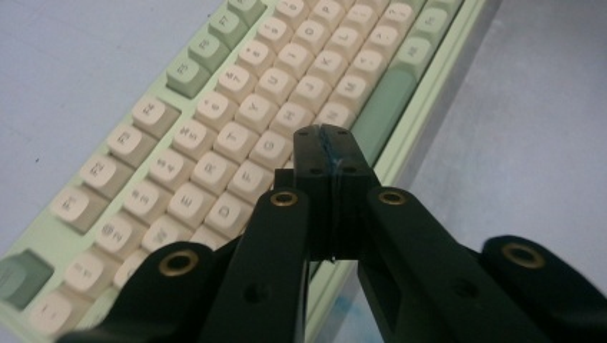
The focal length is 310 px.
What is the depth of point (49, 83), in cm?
22.9
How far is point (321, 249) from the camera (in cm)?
9.1
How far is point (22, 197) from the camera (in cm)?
19.2
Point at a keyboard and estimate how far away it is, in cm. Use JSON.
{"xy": [287, 65], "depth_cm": 16.7}
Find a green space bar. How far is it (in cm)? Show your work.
Pixel: (388, 99)
Edges: (365, 104), (395, 121)
Span in pixels = √((395 − 365)² + (121 − 104)²) = 34 px
Real span ≈ 1.7 cm
Depth = focal length × real span ÷ span in pixels = 310 × 1.7 ÷ 34 = 15.5 cm
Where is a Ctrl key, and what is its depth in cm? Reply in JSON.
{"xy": [26, 272], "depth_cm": 13.3}
